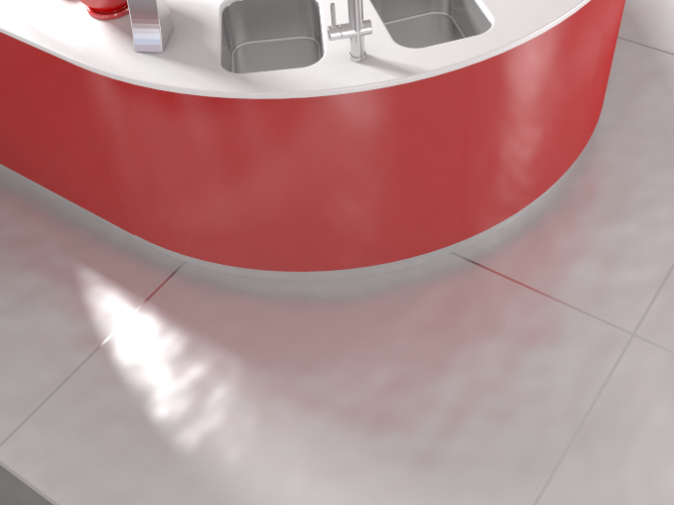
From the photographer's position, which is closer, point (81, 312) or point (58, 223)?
point (81, 312)

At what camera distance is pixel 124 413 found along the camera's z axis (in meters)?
2.84

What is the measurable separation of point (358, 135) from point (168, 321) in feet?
3.28

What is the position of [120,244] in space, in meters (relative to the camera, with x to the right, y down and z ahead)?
(-0.82, -0.03, 3.34)

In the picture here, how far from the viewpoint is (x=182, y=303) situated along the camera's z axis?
3.13 meters

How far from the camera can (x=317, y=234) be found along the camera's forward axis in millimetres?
2923

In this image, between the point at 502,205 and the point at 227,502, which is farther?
the point at 502,205

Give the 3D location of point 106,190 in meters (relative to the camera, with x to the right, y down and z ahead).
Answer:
(-0.82, -0.22, 3.12)

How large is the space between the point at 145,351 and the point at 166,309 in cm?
19

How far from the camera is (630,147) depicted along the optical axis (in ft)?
11.5

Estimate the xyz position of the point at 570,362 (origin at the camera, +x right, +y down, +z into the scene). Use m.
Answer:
(0.76, 0.36, 2.87)

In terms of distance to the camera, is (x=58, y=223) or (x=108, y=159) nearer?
(x=108, y=159)

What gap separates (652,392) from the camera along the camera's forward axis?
2779 millimetres

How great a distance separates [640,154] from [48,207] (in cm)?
235

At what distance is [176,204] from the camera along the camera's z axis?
9.66ft

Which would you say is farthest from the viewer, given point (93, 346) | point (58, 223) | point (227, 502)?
point (58, 223)

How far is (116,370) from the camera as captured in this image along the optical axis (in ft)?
9.70

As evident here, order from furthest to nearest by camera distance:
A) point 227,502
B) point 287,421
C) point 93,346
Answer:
point 93,346, point 287,421, point 227,502

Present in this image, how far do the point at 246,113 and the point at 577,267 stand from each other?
4.38ft

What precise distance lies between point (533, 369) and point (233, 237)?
1084mm

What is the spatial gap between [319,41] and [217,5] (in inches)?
13.9

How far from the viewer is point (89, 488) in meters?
2.68

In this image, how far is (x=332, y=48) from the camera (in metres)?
2.60
